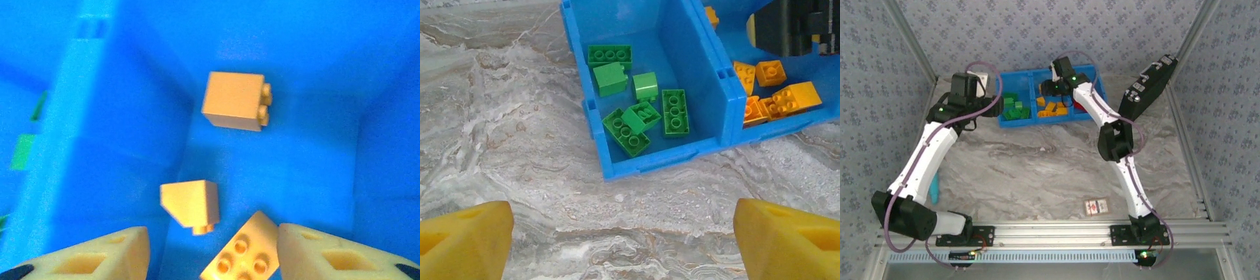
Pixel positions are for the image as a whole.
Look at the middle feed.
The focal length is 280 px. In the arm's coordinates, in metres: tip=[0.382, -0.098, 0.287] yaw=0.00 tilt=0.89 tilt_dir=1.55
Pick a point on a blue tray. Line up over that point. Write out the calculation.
Blue tray: pixel (594, 118)
Where the gripper would land: (616, 234)
Gap right in the image ≈ -0.023 m
Gap up in the image ≈ 0.102 m
Image right, in the arm's axes = (cos(yaw), sin(yaw)) = (cos(0.00), sin(0.00)) = (1.000, 0.000)
Image up, in the arm's axes = (-sin(yaw), cos(yaw)) = (0.000, 1.000)
Move = gap right × image right + gap up × image up = -0.023 × (1.000, 0.000) + 0.102 × (0.000, 1.000) = (-0.023, 0.102) m
Goal = tip + move = (0.382, -0.098) + (-0.023, 0.102) = (0.359, 0.004) m
Length of the move = √((-0.023)² + 0.102²) = 0.105 m
Lined up to begin with (within 0.02 m)? 0.105 ≥ 0.02, so no
